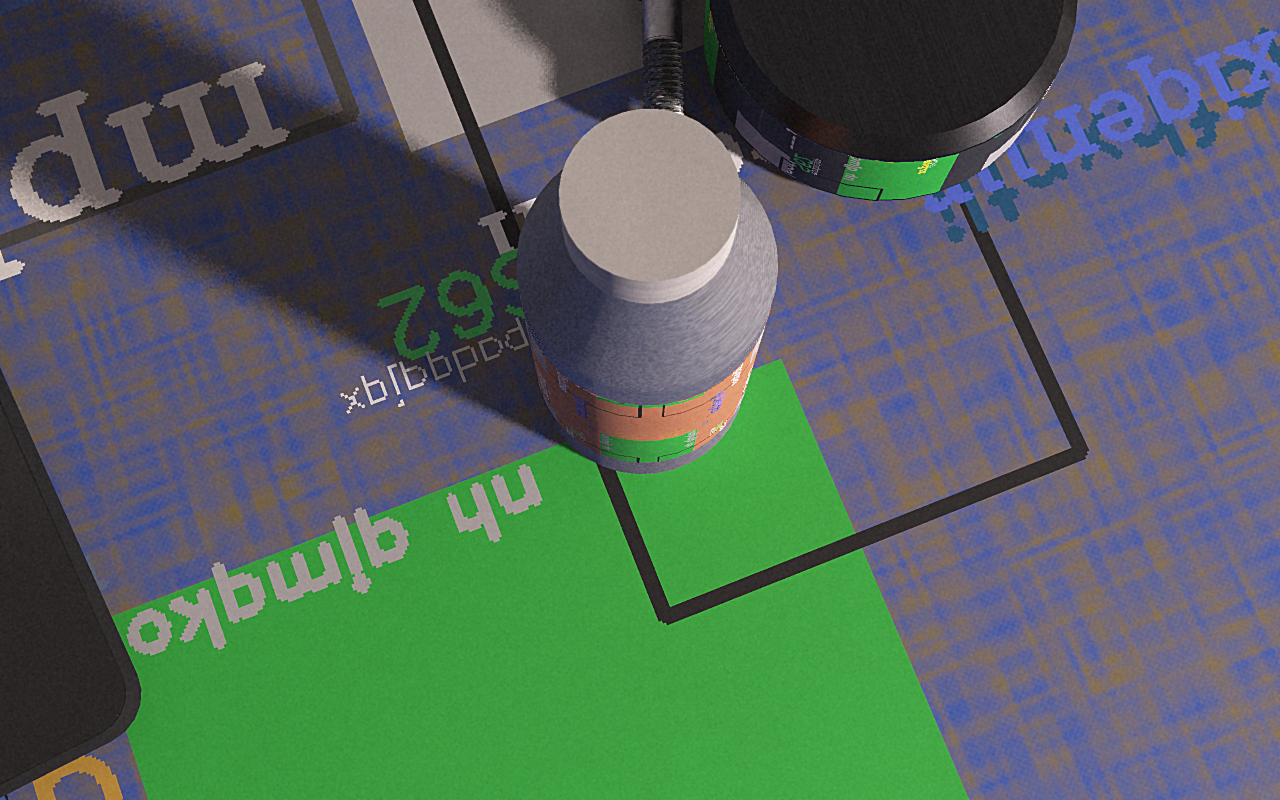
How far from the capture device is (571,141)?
410 millimetres

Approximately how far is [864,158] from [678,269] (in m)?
0.12

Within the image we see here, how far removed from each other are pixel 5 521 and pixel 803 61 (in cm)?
20.8

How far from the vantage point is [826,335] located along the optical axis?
0.40 meters

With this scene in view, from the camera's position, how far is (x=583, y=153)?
0.911 feet

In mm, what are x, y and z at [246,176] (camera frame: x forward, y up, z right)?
(408, 54, -96)

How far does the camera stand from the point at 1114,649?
384 millimetres

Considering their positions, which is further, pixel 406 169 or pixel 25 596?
pixel 406 169

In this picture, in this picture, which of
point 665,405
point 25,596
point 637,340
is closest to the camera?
point 637,340

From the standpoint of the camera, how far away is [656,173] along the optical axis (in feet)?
0.91

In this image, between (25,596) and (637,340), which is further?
(25,596)

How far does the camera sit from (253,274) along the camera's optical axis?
0.40 m

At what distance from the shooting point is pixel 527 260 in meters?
0.31

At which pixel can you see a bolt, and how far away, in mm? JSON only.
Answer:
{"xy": [662, 55], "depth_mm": 401}

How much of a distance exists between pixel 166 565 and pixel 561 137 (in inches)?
5.44

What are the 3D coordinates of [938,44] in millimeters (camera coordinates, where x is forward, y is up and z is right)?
(379, 80, 67)

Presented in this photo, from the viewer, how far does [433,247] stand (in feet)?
1.33

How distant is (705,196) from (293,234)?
0.522 ft
